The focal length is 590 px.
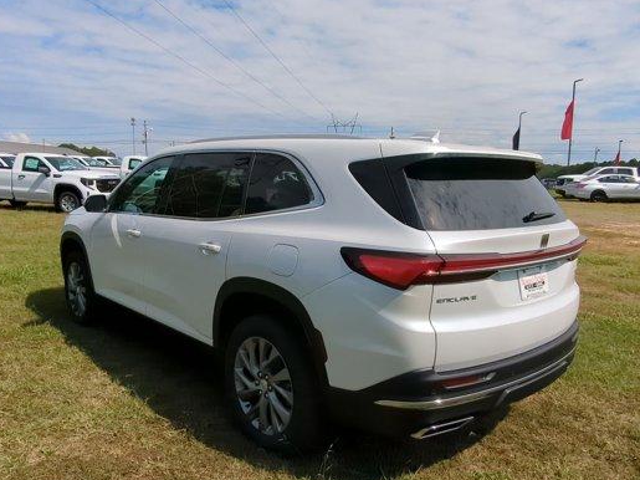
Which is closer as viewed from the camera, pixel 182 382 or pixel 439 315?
pixel 439 315

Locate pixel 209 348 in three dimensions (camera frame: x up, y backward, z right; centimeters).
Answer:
(-70, -378, -72)

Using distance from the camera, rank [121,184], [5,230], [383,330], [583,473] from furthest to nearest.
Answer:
[5,230] → [121,184] → [583,473] → [383,330]

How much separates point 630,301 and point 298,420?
5.44 meters

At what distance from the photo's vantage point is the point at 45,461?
313cm

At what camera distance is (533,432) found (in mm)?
3656

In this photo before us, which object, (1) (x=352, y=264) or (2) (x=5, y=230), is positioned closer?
(1) (x=352, y=264)

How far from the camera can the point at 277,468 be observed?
123 inches

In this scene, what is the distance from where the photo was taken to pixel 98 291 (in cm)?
515

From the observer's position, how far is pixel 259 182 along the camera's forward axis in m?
3.53

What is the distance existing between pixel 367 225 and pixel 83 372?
109 inches

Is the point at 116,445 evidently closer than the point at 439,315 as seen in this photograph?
No

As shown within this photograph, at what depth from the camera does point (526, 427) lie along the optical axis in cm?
372

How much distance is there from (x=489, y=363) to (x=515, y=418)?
1252 mm

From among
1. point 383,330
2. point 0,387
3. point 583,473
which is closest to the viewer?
point 383,330

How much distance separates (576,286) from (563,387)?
41.6 inches

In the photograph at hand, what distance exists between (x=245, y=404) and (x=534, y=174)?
87.3 inches

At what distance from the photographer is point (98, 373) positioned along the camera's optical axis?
4373mm

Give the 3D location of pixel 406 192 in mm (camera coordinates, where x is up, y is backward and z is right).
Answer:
(225, -2797, 409)

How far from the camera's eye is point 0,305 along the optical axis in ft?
20.1

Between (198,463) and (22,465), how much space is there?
0.93m

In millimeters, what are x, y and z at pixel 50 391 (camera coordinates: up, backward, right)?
(-1050, -4022, -1875)

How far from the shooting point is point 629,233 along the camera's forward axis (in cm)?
1496
